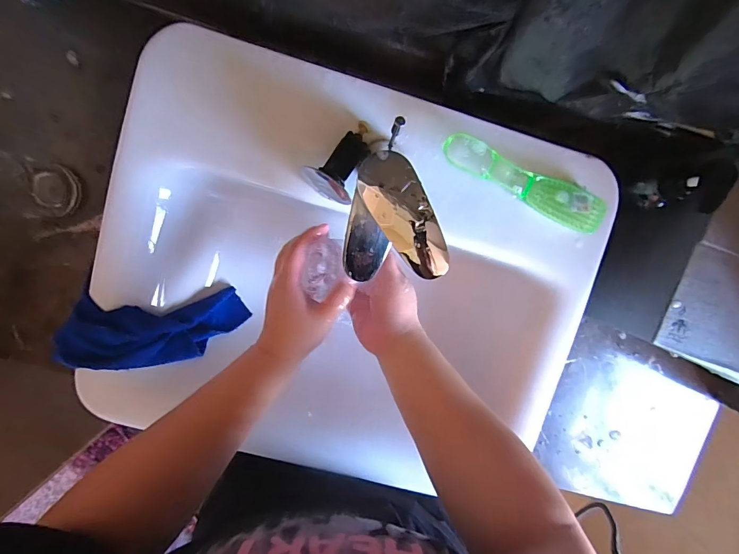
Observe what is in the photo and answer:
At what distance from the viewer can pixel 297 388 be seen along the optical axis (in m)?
0.531

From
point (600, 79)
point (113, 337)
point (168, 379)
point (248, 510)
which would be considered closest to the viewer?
point (600, 79)

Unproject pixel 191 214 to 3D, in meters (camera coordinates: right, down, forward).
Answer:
(-0.216, -0.077, 0.477)

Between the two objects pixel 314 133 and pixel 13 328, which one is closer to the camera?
pixel 314 133

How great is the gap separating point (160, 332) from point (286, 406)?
0.601ft

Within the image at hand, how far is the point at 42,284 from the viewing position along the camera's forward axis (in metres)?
0.507

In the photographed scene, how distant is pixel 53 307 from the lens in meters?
0.517

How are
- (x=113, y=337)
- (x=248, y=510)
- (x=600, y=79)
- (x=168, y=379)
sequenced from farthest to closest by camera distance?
1. (x=248, y=510)
2. (x=168, y=379)
3. (x=113, y=337)
4. (x=600, y=79)

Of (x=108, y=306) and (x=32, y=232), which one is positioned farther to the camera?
(x=32, y=232)

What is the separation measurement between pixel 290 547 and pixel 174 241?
0.364m

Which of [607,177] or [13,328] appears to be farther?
[13,328]

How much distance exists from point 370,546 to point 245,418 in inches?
7.25

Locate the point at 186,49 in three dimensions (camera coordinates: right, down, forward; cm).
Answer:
(-18.3, -22.8, 39.3)

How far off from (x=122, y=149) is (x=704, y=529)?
1353 mm

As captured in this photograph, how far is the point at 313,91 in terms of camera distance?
0.408 m

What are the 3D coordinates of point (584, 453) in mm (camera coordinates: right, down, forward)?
(330, 272, 603)

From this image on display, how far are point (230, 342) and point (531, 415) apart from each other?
387 mm

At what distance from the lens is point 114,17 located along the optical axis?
477 millimetres

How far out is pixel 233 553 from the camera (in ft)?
0.788

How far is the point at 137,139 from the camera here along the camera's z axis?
0.409 meters

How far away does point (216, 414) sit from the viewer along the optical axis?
36.4 cm

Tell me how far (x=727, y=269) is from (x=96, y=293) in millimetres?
689

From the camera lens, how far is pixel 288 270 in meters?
0.399
